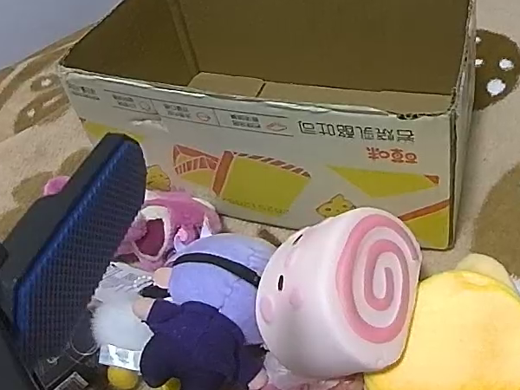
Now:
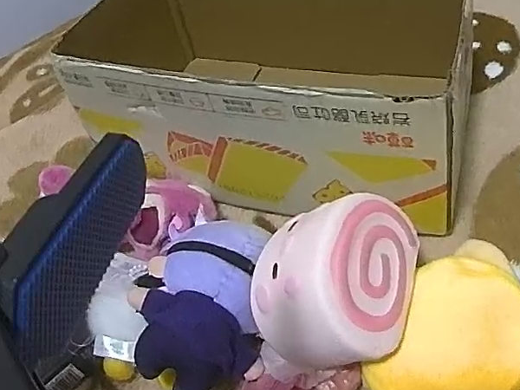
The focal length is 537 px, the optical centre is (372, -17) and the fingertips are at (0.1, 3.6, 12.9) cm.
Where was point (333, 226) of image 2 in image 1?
[337, 240]
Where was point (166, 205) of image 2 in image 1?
[172, 218]
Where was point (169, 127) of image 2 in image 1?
[174, 141]
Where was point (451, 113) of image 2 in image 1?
[454, 129]
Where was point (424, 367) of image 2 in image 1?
[425, 377]
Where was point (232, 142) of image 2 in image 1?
[237, 156]
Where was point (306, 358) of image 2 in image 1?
[309, 368]
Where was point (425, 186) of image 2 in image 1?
[428, 201]
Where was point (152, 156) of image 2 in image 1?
[156, 169]
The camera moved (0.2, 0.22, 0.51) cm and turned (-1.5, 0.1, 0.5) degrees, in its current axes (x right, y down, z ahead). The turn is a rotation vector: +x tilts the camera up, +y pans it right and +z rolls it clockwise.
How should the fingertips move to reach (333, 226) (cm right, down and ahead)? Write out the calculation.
In image 1: (337, 240)
Lens distortion: too large to triangulate
Depth by eye ≈ 20.3 cm
Right of the camera ≈ -1.6 cm
Down from the camera ≈ 9.9 cm
From the fingertips = (right, down, depth) - fingertips = (-1.6, 9.9, 20.3) - (0.1, 3.6, 12.9) = (-1.7, 6.3, 7.4) cm
Would the fingertips close on that exact spot? no
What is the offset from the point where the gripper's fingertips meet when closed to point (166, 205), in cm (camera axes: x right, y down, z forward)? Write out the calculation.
In image 1: (172, 218)
Lens distortion: too large to triangulate
Depth by eye ≈ 26.2 cm
Right of the camera ≈ -11.3 cm
Down from the camera ≈ 12.2 cm
From the fingertips = (right, down, depth) - fingertips = (-11.3, 12.2, 26.2) - (0.1, 3.6, 12.9) = (-11.4, 8.6, 13.3) cm
Would the fingertips close on that exact spot? no
